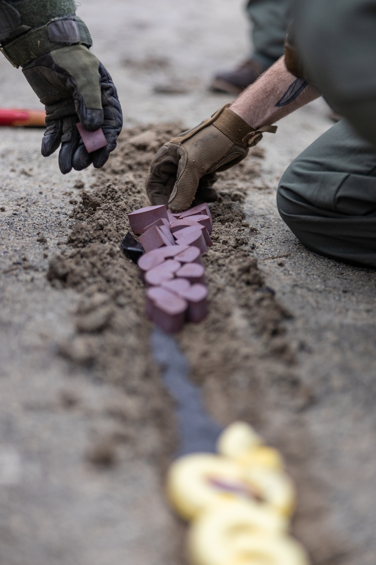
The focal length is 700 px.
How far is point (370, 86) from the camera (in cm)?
69.1
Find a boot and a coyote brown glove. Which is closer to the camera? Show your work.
Boot: at (237, 78), depth ≈ 150.6 cm
Coyote brown glove: at (199, 159), depth ≈ 91.2 cm
Compare the depths: 91.2 < 150.6
Answer: coyote brown glove
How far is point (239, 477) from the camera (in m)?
0.62
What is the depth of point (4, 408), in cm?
65.6
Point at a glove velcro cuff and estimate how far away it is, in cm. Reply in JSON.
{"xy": [240, 129], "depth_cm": 90.3}
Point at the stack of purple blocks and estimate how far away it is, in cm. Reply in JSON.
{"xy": [174, 263], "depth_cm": 79.8}
